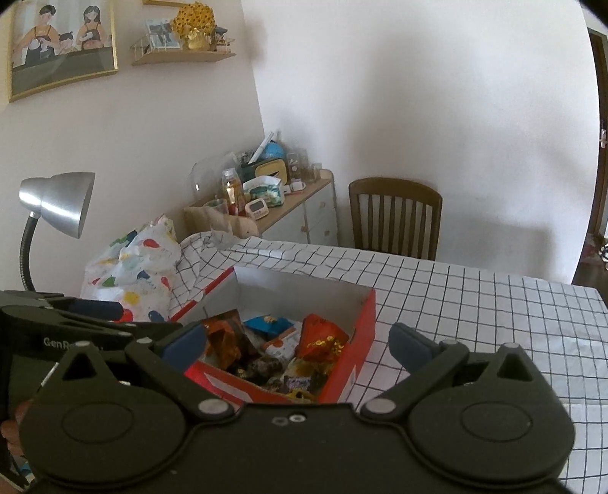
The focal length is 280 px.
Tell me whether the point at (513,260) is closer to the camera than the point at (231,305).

no

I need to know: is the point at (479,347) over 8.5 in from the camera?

yes

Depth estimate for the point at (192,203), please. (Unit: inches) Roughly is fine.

40 in

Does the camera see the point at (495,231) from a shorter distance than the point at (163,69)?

no

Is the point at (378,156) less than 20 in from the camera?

no

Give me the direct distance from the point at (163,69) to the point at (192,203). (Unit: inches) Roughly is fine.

21 in

